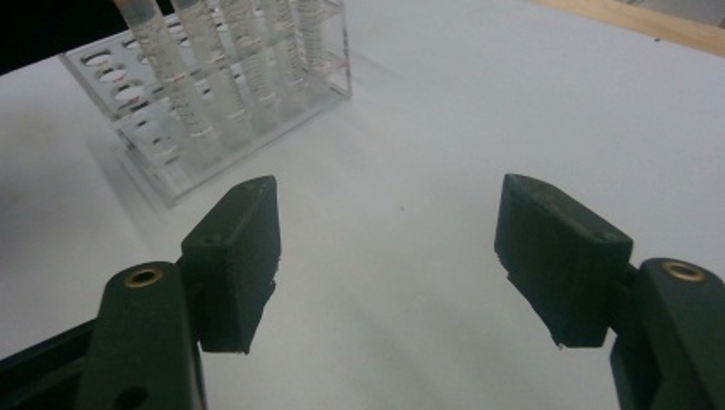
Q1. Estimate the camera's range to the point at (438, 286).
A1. About 18.7 centimeters.

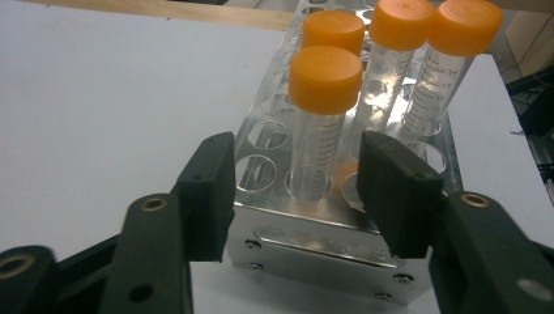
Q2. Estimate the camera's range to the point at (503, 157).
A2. About 22.1 centimeters.

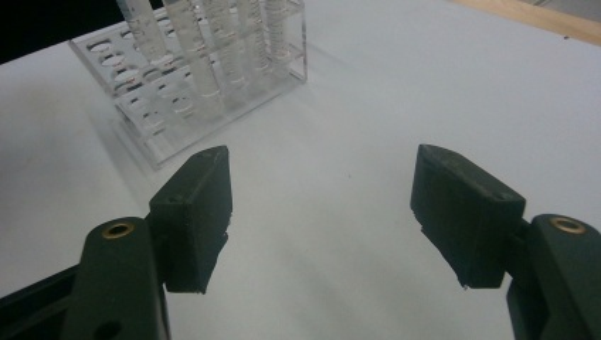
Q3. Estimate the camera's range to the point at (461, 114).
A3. About 24.9 centimeters.

